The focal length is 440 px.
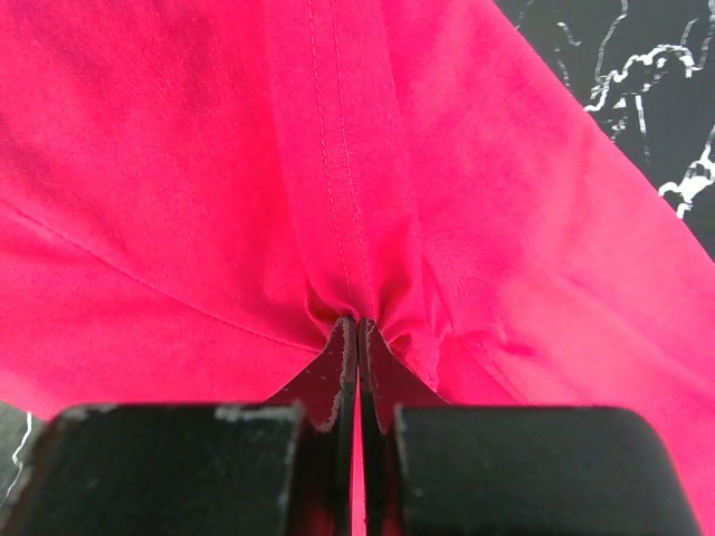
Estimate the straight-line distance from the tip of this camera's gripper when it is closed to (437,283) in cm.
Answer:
4.0

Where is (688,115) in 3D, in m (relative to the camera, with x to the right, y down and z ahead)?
(0.158, -0.076, 0.210)

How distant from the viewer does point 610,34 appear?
19.2 cm

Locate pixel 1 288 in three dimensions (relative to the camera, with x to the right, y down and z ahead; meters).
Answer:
(-0.107, 0.005, 0.128)

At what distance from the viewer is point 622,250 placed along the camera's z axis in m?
0.200

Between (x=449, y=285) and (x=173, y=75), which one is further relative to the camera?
(x=449, y=285)

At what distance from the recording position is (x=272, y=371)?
0.507 ft

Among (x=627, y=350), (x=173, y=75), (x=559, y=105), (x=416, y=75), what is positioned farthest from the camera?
(x=627, y=350)

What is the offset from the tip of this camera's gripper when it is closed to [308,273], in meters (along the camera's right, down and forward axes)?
(-0.017, -0.019, 0.006)

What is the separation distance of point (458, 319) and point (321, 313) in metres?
0.056

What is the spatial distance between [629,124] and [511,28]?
0.252ft

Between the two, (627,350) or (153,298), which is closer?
(153,298)

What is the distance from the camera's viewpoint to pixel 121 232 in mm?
136

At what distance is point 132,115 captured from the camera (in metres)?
0.137

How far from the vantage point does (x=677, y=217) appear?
0.206 meters

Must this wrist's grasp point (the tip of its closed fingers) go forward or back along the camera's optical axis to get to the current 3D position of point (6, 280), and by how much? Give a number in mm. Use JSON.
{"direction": "back", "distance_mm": 20}

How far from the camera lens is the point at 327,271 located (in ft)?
0.504

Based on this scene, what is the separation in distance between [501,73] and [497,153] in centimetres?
3.1

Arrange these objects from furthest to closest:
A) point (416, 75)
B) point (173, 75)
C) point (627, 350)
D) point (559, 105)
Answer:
point (627, 350)
point (559, 105)
point (416, 75)
point (173, 75)

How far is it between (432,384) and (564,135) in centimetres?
11.9

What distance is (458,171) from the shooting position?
17.3cm

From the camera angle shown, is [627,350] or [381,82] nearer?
[381,82]

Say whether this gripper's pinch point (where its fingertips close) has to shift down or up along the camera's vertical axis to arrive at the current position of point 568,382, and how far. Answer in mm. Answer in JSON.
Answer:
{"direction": "down", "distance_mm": 31}

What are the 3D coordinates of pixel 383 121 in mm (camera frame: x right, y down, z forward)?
(8, -54, 154)

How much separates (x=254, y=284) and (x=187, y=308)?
0.91 inches

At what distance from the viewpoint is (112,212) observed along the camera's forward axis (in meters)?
0.136

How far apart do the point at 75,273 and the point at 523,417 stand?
144 millimetres
